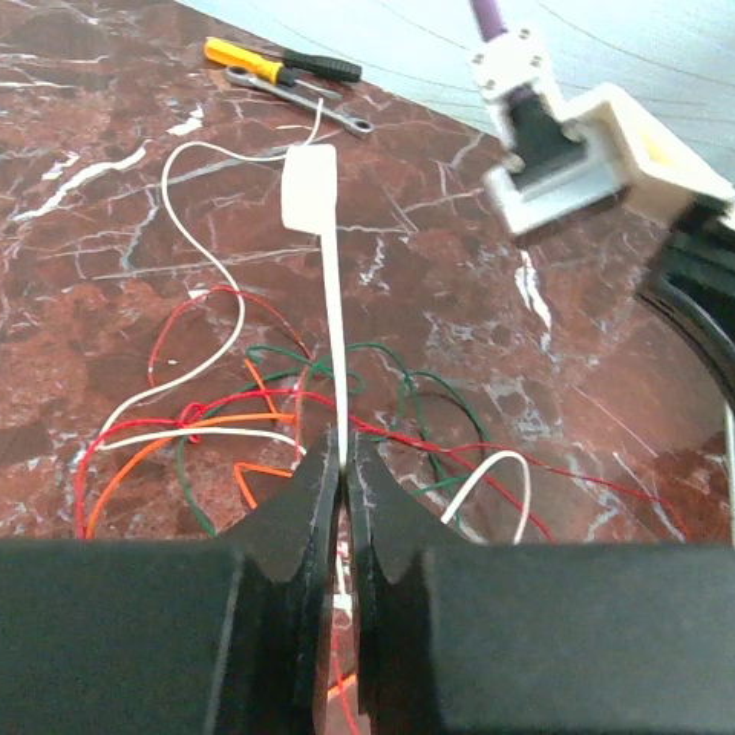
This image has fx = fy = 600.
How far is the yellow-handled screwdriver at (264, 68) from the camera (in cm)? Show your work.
Physical size ~ 12.4 cm
Edges: (206, 46), (339, 96)
Size in the image = sqrt((339 - 206)**2 + (96 - 46)**2) = 142 px
Distance = focal length * physical size / size in the image = 600 * 12.4 / 142 = 52.4 cm
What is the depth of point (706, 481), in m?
0.33
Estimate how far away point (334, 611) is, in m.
0.10
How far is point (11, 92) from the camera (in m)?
0.42
